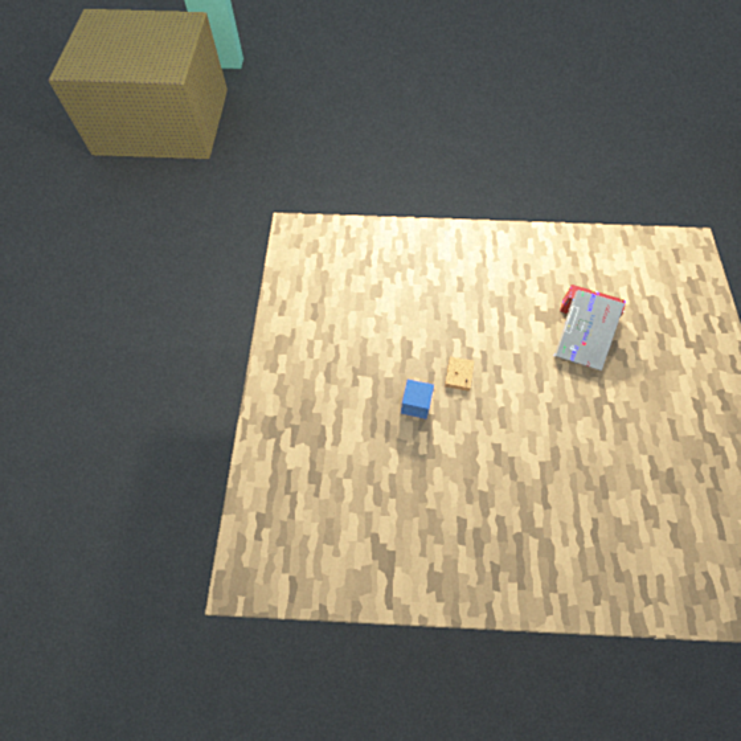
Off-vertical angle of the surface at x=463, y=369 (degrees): 89
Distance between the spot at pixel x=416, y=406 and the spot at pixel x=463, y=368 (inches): 6.1
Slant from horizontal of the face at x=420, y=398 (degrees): 1
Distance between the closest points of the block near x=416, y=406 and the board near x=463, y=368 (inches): 1.4
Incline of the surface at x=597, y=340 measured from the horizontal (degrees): 26
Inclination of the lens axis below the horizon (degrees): 63
